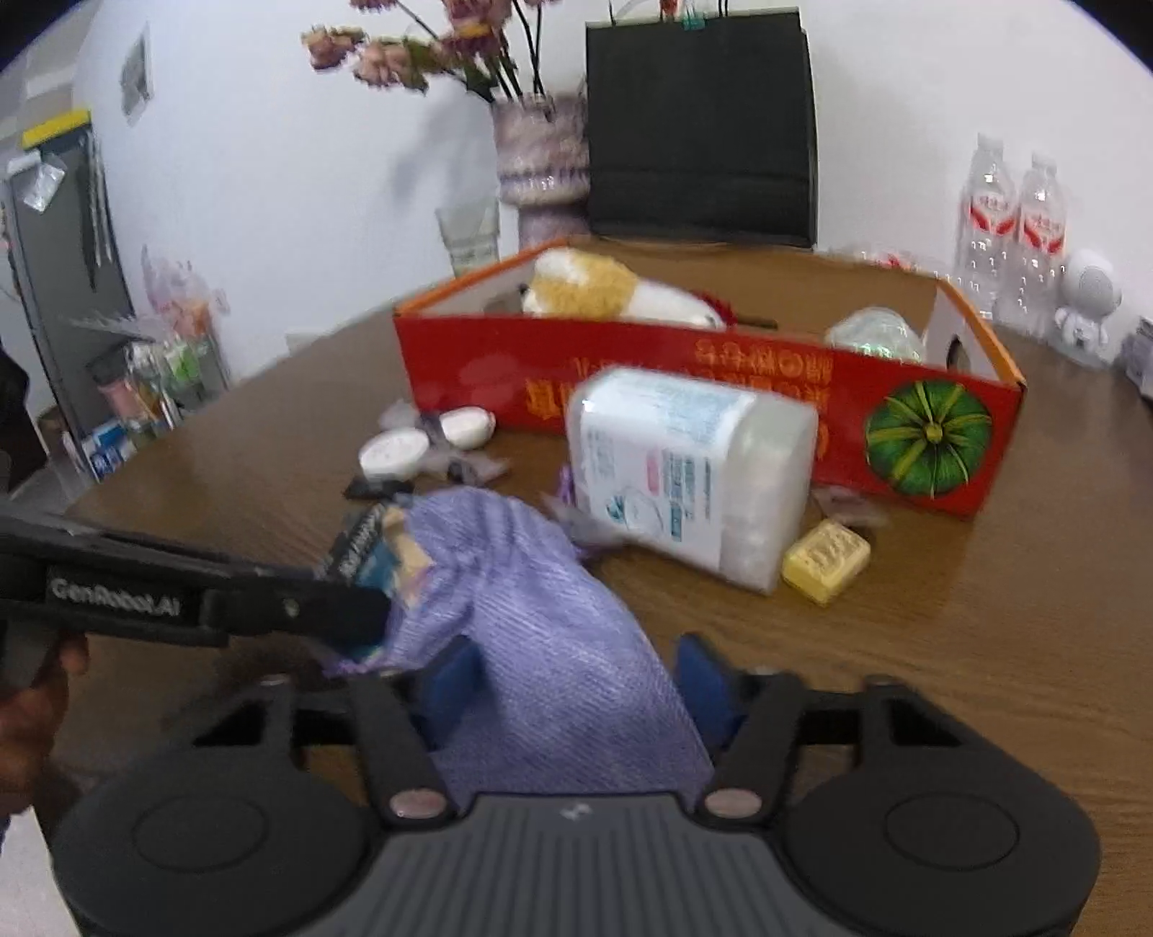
<question>What's the minimum gripper opening that fits around the white plastic jar? Measure in millimeters.</question>
<answer>Best guess: 91 mm.</answer>
<question>What distance separates the knobbly lilac woven drawstring pouch located at column 578, row 707 from the red cardboard box located at column 922, row 434? Measure in millimeters.</question>
<answer>Looks like 186 mm.</answer>
<question>Depth reading at the red cardboard box located at column 922, row 434? Measure in millimeters.</question>
<answer>It's 199 mm away.</answer>
<question>What's the distance to the white plastic jar from the camera position? Measure in millimeters.</question>
<answer>It's about 170 mm away.</answer>
<question>Which is nearer to us in this shot, the small yellow box located at column 830, row 554 or the knobbly lilac woven drawstring pouch?</question>
<answer>Going with the knobbly lilac woven drawstring pouch.</answer>
